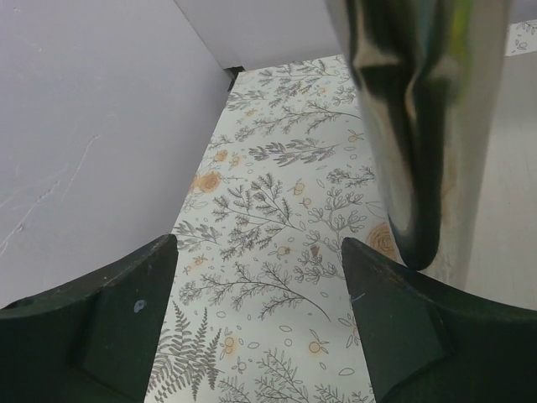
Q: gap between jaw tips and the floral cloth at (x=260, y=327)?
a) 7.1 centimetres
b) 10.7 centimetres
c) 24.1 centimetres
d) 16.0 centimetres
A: d
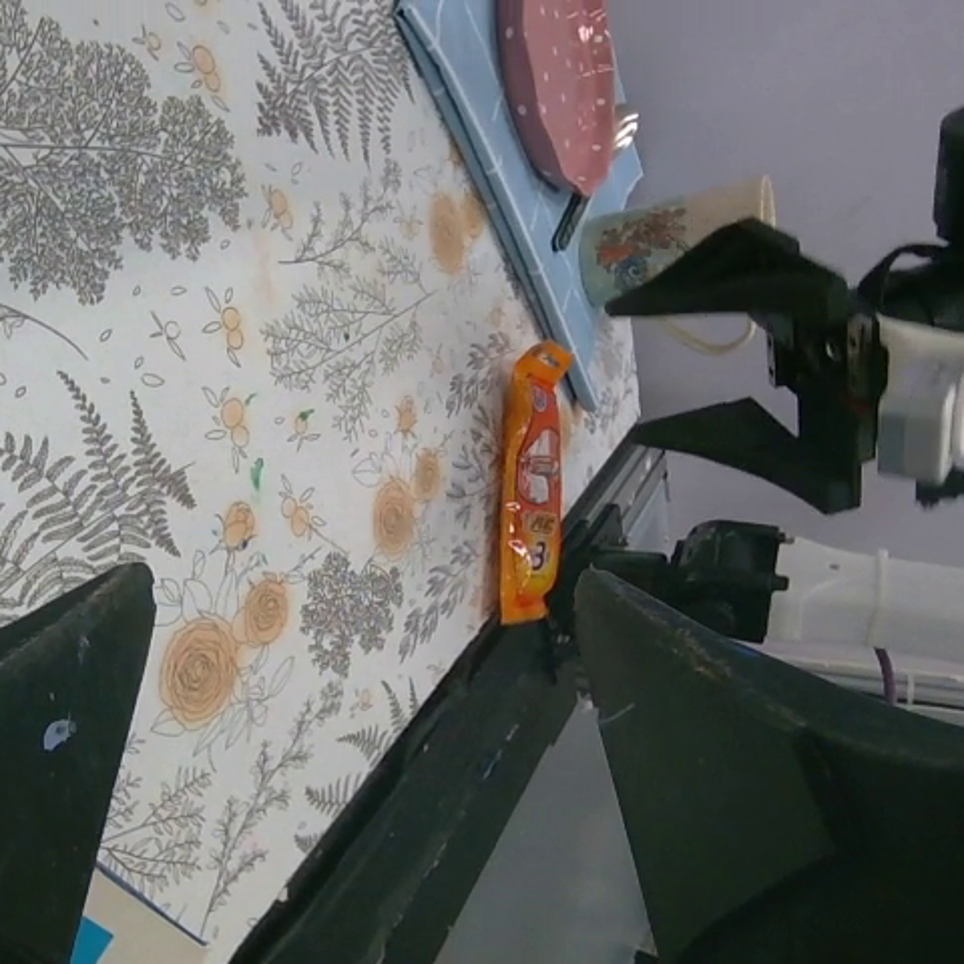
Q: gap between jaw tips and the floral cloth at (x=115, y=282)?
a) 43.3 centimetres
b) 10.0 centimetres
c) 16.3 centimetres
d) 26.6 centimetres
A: c
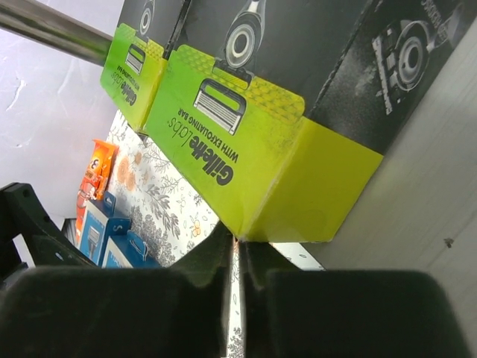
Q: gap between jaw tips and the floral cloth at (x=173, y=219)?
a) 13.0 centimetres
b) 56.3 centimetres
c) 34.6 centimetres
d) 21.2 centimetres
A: d
